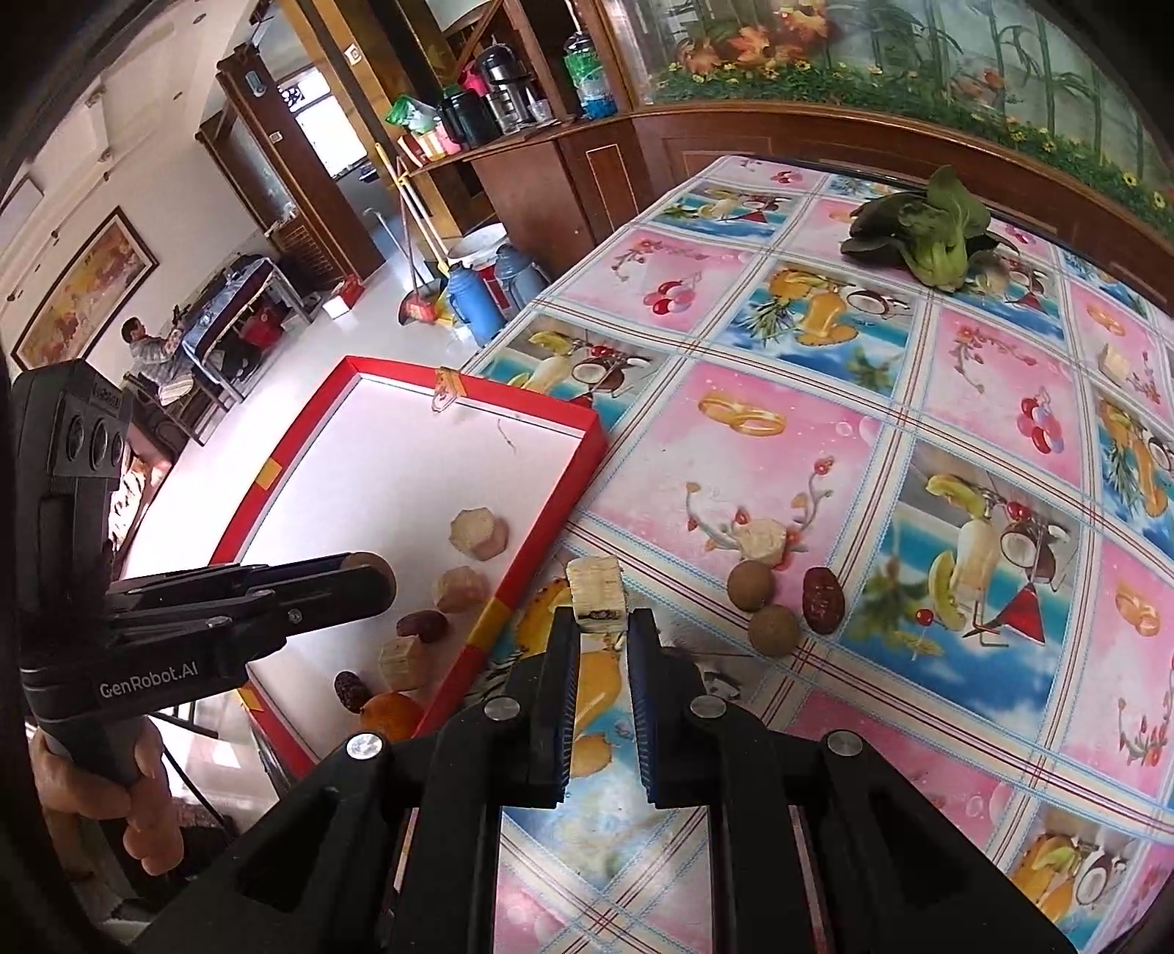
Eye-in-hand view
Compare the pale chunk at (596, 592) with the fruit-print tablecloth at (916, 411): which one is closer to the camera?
the pale chunk
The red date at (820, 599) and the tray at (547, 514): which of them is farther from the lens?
the tray
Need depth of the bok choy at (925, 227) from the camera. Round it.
8 in
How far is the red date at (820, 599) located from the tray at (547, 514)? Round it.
5 in
